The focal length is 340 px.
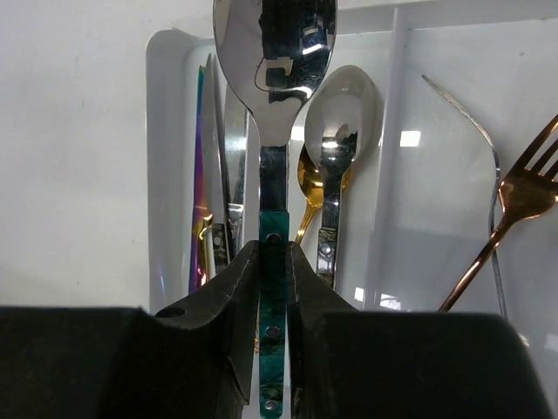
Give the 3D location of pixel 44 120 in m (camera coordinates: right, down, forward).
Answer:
(-0.245, -0.088, 0.342)

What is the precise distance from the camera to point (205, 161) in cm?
25.7

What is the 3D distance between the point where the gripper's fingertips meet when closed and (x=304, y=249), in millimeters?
86

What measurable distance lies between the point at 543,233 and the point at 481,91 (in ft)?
0.262

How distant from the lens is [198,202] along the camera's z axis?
264mm

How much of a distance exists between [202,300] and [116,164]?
0.875 ft

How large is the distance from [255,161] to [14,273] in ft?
1.216

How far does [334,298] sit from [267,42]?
0.089m

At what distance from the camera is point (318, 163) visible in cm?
21.0

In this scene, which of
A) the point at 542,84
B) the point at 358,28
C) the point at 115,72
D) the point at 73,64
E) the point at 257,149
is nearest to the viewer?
the point at 542,84

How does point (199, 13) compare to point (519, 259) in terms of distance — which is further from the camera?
point (199, 13)

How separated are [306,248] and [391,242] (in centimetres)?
5.6

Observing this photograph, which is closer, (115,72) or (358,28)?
(358,28)

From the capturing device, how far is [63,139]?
0.334 metres

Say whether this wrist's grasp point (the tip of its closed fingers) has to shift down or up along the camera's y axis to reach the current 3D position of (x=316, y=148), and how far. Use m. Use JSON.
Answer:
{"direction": "up", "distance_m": 0.055}

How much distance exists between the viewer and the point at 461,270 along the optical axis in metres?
0.192

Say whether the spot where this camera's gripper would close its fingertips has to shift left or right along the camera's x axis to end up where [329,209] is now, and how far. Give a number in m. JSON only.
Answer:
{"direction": "right", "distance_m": 0.032}

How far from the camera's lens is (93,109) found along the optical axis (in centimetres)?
31.0

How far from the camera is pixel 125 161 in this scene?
301mm

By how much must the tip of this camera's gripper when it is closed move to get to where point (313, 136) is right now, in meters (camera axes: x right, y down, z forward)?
(0.022, -0.063, 0.063)

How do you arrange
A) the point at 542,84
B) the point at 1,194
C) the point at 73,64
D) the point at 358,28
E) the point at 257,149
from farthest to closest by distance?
the point at 1,194, the point at 73,64, the point at 257,149, the point at 358,28, the point at 542,84

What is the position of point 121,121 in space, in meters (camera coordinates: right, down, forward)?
(-0.144, -0.074, 0.297)

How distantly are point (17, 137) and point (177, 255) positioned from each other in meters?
0.251

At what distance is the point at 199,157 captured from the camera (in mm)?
258

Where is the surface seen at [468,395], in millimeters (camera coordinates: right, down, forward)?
(15, 16, 29)

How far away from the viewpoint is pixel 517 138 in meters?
0.173
